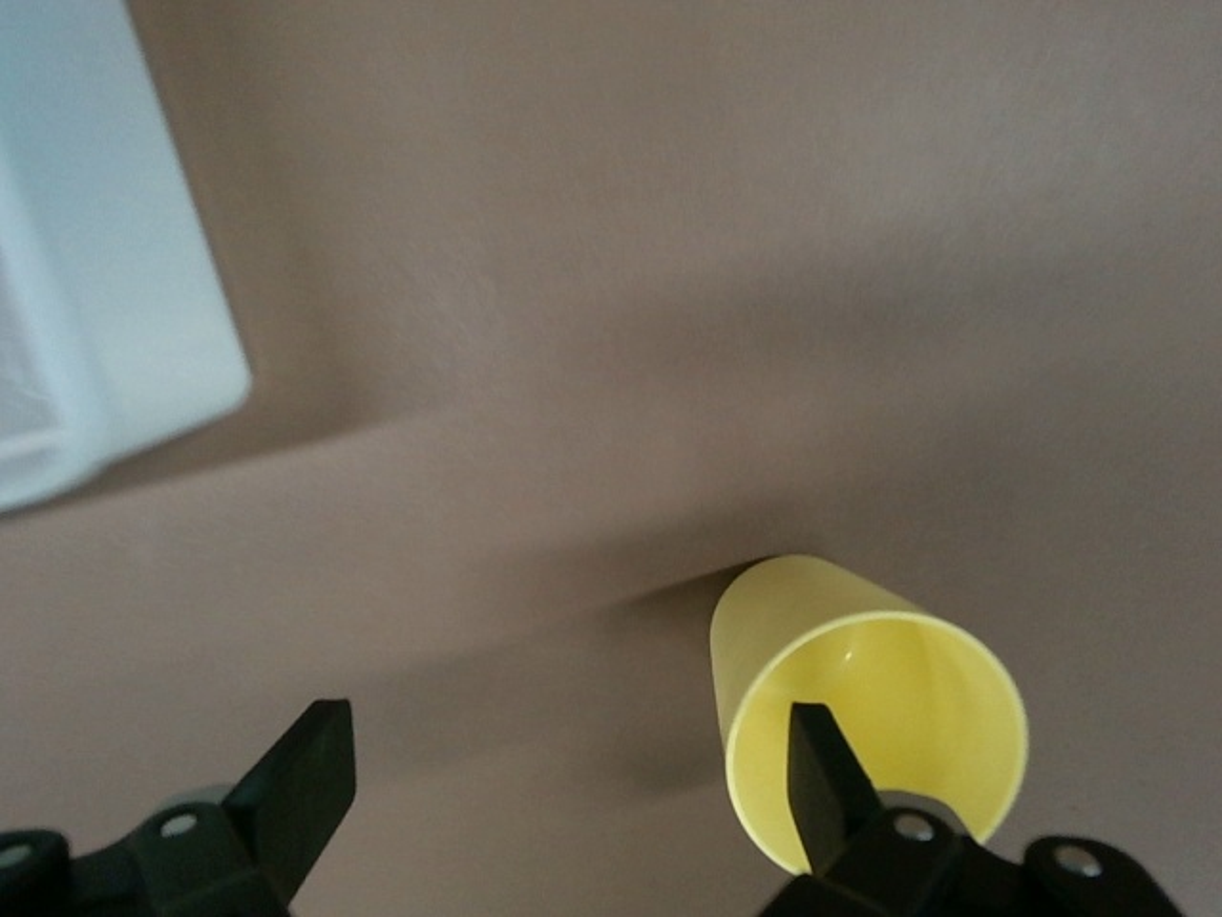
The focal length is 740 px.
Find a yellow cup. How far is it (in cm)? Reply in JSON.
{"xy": [927, 705], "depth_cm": 21.4}
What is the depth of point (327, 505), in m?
0.25
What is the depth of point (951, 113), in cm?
23.4
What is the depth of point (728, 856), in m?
0.28
